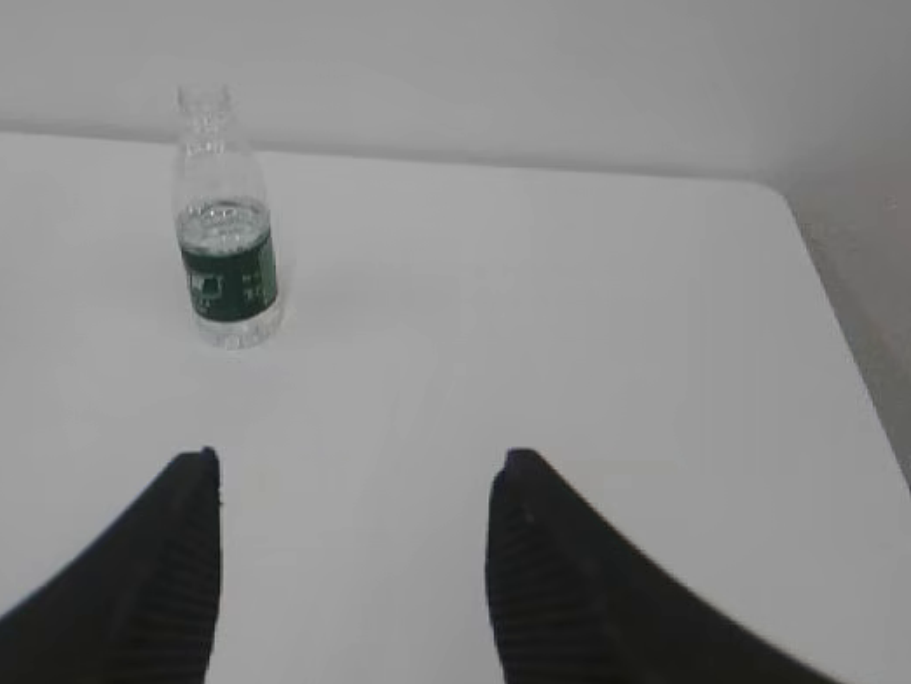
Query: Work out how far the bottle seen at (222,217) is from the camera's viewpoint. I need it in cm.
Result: Close to 51.8 cm.
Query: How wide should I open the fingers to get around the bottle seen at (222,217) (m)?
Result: Around 0.058 m, I'd say.
